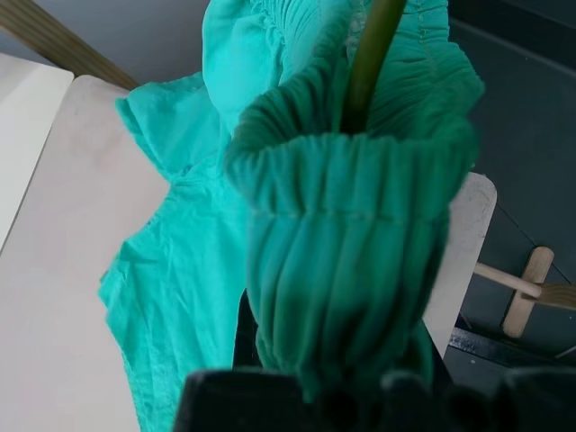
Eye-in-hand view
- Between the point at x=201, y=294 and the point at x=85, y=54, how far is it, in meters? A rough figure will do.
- The distance is about 0.38 meters.
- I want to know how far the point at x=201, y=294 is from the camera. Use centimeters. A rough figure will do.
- Around 29 centimeters.
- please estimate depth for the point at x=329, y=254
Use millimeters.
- About 79 millimeters from the camera.
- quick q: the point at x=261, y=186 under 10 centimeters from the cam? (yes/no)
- Yes.
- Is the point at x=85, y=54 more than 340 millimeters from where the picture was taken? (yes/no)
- Yes.
